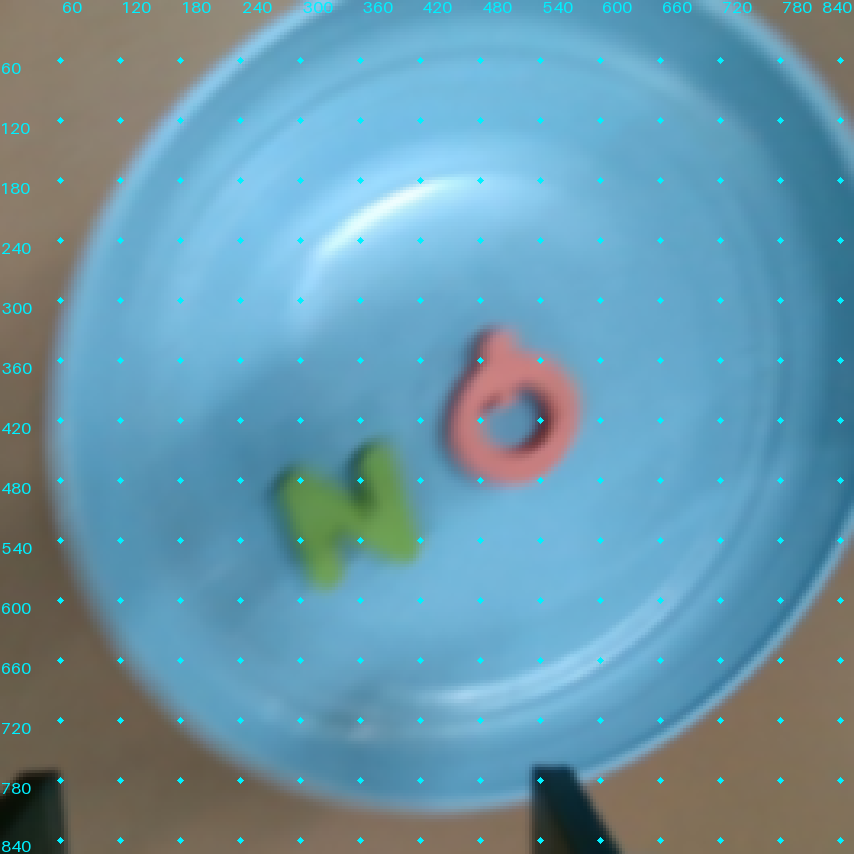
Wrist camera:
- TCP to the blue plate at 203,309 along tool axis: 2.6 cm
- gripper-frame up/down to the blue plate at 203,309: up: 9.9 cm
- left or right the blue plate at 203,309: left
